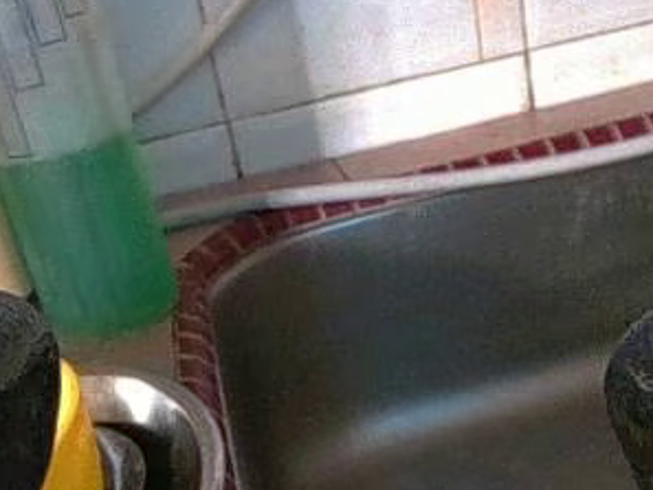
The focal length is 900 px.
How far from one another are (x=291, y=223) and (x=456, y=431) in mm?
156

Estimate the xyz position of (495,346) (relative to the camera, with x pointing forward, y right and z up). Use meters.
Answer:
(0.516, 0.097, -0.059)

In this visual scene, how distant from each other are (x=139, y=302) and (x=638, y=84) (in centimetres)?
36.8

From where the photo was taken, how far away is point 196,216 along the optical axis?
480 mm

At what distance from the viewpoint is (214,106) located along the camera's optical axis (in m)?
0.534

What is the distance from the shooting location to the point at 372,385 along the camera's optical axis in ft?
1.652

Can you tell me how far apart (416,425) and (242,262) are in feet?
0.480

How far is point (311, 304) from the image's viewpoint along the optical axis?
47.5cm

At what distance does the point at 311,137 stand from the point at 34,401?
1.540 feet

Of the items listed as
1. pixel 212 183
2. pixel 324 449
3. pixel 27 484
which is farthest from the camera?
pixel 212 183

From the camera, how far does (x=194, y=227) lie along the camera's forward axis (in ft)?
1.597

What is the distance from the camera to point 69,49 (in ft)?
1.089

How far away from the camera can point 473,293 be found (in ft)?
1.652

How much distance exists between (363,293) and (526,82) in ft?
0.601

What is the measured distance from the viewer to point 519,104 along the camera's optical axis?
1.868ft

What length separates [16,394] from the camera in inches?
3.31

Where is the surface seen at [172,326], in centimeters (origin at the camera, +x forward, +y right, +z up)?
(37.2, -6.6, -3.5)

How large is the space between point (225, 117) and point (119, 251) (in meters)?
0.195

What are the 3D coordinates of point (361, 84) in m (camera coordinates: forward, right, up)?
(0.548, 0.021, 0.097)

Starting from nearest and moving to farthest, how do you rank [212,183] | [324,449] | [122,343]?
[122,343], [324,449], [212,183]

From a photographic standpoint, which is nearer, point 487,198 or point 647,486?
point 647,486

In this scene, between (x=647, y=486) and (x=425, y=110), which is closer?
(x=647, y=486)

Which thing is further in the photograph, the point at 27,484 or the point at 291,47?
the point at 291,47
